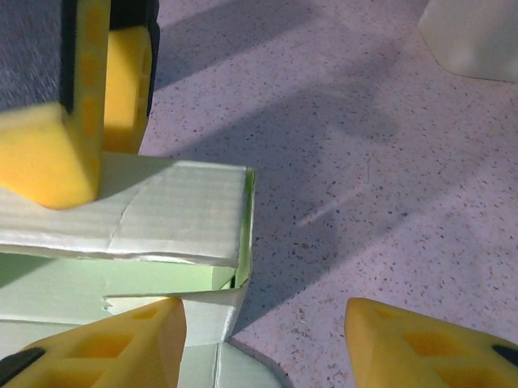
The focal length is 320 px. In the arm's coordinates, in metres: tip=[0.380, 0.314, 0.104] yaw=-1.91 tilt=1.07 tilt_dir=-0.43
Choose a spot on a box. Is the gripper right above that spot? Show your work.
Box: at (170, 214)
Spot straight below the gripper: (235, 358)
Gap right in the picture ~ -0.031 m
Gap up in the picture ~ 0.028 m
Picture right, in the arm's axes = (cos(yaw), sin(yaw)) = (cos(-1.91), sin(-1.91)) = (-0.333, -0.943)
Picture up, in the arm's axes = (-sin(yaw), cos(yaw)) = (0.943, -0.333)
Move = gap right * picture right + gap up * picture up = -0.031 * (-0.333, -0.943) + 0.028 * (0.943, -0.333) = (0.037, 0.020) m
New position = tip + move = (0.380, 0.314) + (0.037, 0.020) = (0.417, 0.334) m
Length of the move = sqrt(0.037**2 + 0.020**2) = 0.042 m
Lined up (within 0.02 m)? 0.042 >= 0.02, so no
